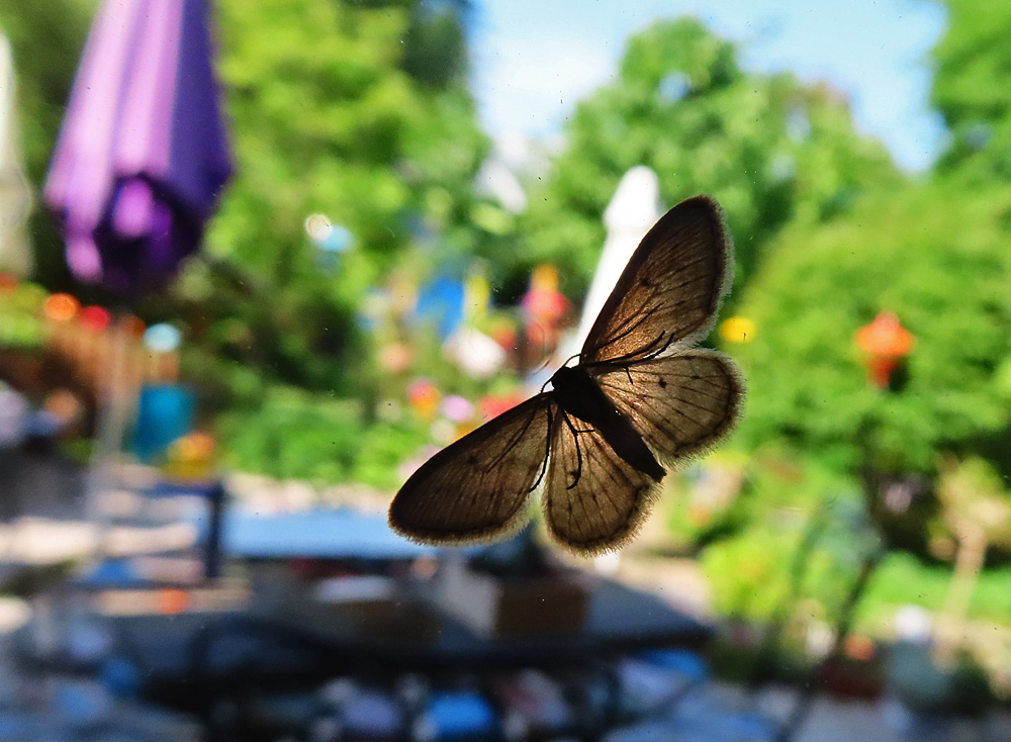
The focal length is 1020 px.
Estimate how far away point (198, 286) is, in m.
3.864
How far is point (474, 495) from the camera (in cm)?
150.6
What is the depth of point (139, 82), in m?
3.479
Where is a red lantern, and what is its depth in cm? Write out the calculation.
Pixel: (884, 347)
Opposite edges: (879, 387), (889, 311)
Span in the image = √((889 − 879)² + (387 − 311)²) = 77 px
Physical span ≈ 25.0 cm
Distance = focal length × physical span ÷ span in the image = 1020 × 25.0 ÷ 77 = 331.2 cm
